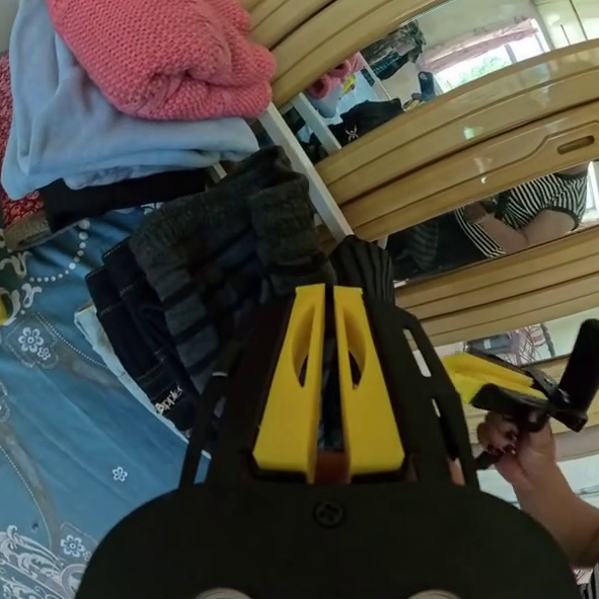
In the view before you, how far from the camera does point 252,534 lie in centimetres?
4.4

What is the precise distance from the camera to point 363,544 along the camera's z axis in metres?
0.041

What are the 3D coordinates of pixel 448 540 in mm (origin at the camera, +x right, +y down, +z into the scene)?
(28, 47, 38)

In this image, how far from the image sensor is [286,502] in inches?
1.95

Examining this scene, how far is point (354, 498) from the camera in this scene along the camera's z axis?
0.160ft

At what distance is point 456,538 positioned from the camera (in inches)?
1.50

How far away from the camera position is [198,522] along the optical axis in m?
0.046

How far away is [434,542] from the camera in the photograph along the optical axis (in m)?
0.039

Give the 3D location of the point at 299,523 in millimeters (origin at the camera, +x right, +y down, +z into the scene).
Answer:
(-1, 44, 46)

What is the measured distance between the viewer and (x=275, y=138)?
18.57 inches

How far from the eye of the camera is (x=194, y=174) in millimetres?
510
